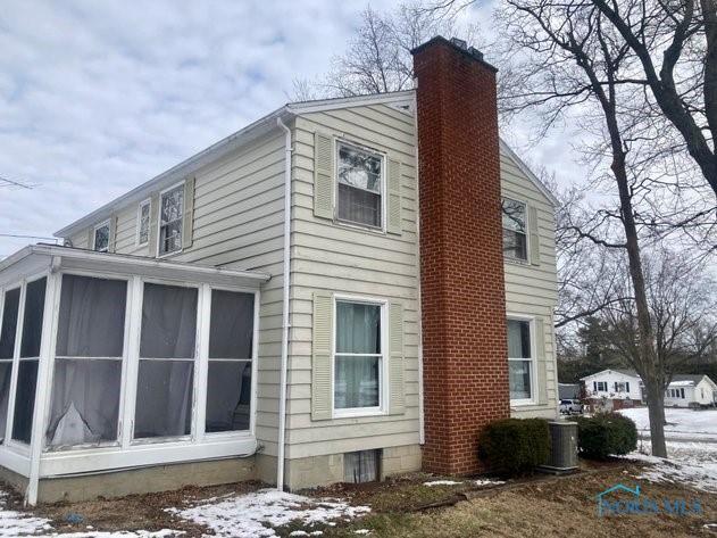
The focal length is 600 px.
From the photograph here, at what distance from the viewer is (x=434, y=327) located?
30.6ft

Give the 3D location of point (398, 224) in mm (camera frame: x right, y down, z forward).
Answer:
(635, -707, 9586)

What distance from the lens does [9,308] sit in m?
8.42

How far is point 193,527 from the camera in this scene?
5.90 m

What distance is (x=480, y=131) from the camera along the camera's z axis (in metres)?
10.4

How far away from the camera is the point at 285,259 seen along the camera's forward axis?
8.22 meters

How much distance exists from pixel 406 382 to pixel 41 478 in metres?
4.99

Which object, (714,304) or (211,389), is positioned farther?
(714,304)

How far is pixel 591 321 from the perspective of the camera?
83.1 feet

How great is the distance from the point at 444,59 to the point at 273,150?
11.3 ft

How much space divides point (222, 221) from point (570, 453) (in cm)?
669

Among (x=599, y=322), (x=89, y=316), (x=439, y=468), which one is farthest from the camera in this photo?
(x=599, y=322)

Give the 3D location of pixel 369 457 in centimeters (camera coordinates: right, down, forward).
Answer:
(17, 275, 876)

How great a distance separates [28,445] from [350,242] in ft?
15.8

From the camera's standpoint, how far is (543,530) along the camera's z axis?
6.67 m

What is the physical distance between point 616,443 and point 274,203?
7353 mm

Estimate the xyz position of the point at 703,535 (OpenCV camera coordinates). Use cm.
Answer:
(401, 308, 697)

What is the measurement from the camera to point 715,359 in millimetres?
49750

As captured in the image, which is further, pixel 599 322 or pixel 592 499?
pixel 599 322

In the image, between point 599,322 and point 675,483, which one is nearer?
point 675,483

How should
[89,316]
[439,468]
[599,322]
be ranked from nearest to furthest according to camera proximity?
[89,316] < [439,468] < [599,322]

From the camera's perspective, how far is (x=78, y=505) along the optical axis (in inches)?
259

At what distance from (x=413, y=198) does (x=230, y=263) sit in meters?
3.15
